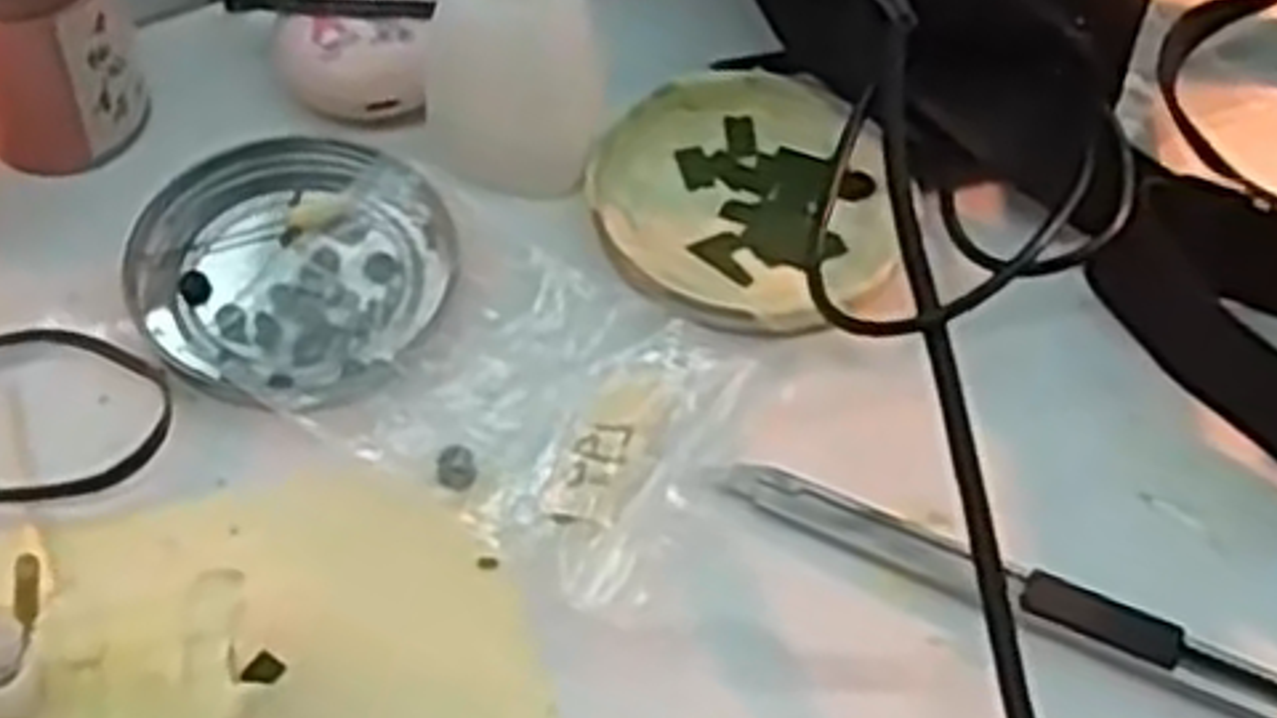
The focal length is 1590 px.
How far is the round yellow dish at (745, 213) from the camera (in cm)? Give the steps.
Edge pixels: (586, 201), (888, 203)
True span ≈ 7.6 cm
Apparent span = √((888 - 586)² + (203 - 201)²) = 302 px
Depth = focal length · true span / apparent span = 1590 · 7.6 / 302 = 40.0 cm
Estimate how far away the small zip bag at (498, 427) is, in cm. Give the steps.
Edge pixels: (331, 405), (648, 603)
True span ≈ 8.6 cm
Apparent span = √((648 - 331)² + (603 - 405)²) = 374 px
Depth = focal length · true span / apparent span = 1590 · 8.6 / 374 = 36.6 cm
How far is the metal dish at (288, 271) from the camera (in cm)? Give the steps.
Edge pixels: (121, 271), (458, 271)
True span ≈ 8.2 cm
Apparent span = 458 - 121 = 337 px
Depth = focal length · true span / apparent span = 1590 · 8.2 / 337 = 38.7 cm
